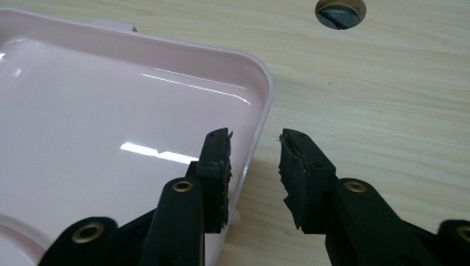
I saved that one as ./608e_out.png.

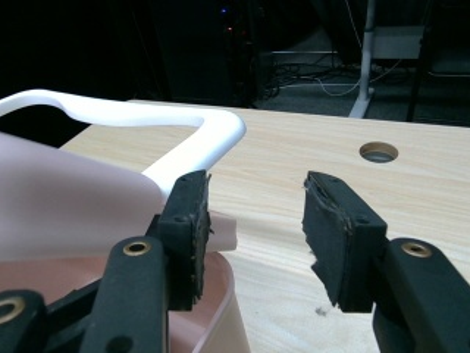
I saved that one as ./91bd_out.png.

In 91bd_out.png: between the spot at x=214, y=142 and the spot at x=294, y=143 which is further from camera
spot at x=294, y=143
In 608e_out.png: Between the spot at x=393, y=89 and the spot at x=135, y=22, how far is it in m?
0.28
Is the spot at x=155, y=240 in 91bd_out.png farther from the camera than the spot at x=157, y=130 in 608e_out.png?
no
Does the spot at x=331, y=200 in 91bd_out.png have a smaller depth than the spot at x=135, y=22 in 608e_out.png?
yes
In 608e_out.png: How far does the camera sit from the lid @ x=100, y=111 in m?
0.20
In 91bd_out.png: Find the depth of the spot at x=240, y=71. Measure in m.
1.82
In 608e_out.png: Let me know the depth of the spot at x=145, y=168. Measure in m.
0.18
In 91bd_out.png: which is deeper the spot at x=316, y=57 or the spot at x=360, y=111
spot at x=316, y=57
